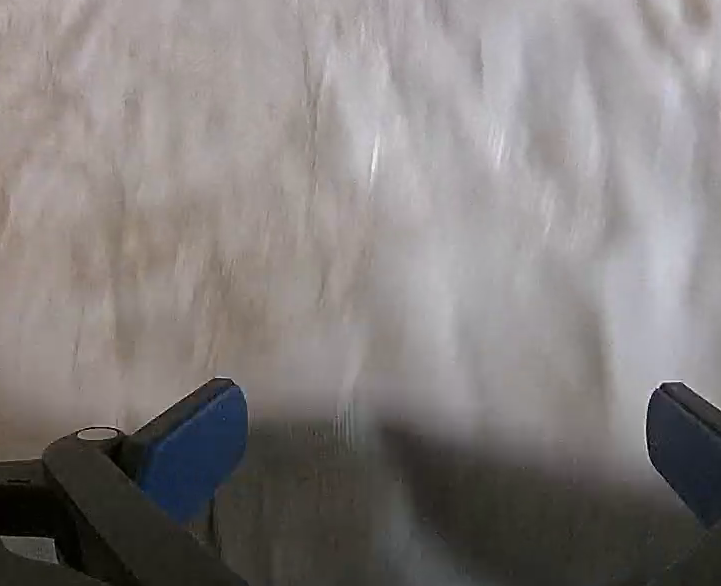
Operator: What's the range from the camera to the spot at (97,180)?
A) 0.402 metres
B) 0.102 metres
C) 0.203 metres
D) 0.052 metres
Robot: C
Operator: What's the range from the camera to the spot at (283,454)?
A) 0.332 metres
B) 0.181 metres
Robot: B
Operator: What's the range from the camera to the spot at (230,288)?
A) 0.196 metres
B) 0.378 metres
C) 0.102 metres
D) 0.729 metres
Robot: A
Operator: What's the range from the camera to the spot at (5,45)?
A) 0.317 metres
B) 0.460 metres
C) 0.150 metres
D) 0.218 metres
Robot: D
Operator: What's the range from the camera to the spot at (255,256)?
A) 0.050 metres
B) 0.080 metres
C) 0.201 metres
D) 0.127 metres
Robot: C
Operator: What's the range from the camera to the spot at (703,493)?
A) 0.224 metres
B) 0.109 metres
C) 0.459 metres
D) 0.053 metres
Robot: B
